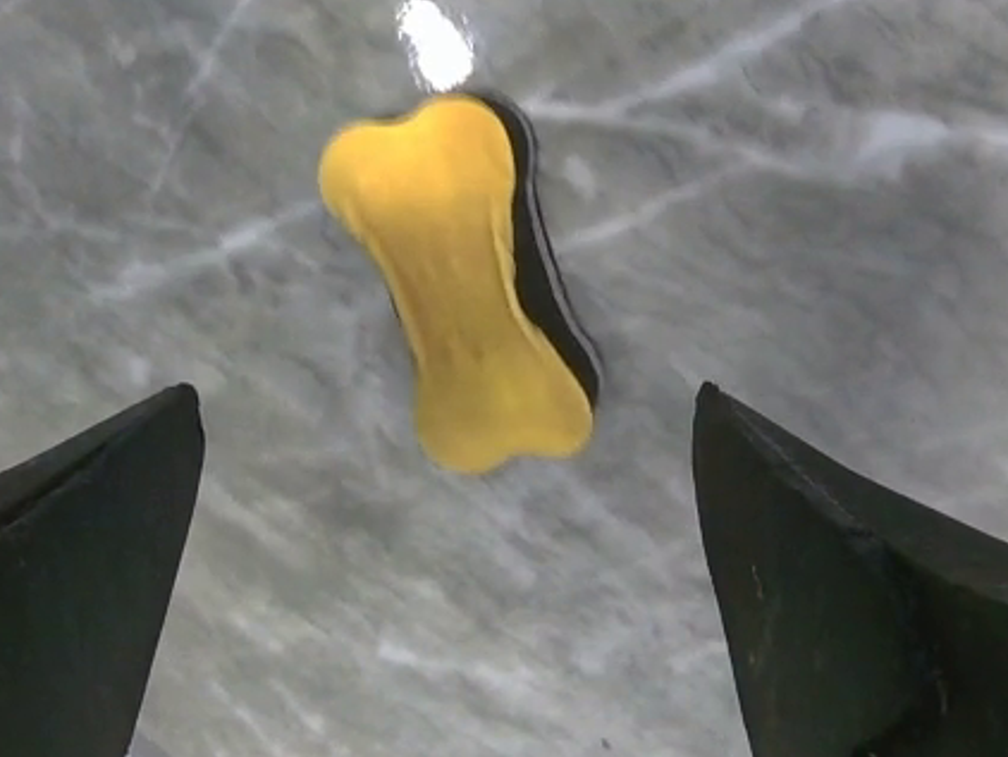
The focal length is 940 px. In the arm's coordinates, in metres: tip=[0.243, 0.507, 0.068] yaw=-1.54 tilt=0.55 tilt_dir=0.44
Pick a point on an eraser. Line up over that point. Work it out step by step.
Eraser: at (452, 280)
Going straight down, the gripper lands at: (490, 327)
Error right in the image: about -0.008 m
Error up in the image: about 0.009 m
Image right, in the arm's axes = (cos(yaw), sin(yaw)) = (cos(-1.54), sin(-1.54)) = (0.031, -1.000)
Image up, in the arm's axes = (-sin(yaw), cos(yaw)) = (1.000, 0.031)
Move = error right * image right + error up * image up = -0.008 * (0.031, -1.000) + 0.009 * (1.000, 0.031) = (0.009, 0.008) m
Target = tip + move = (0.243, 0.507) + (0.009, 0.008) = (0.252, 0.515) m
Distance to move = sqrt(0.009^2 + 0.008^2) = 0.012 m
Already lined up (within 0.02 m)? 0.012 < 0.02, so yes
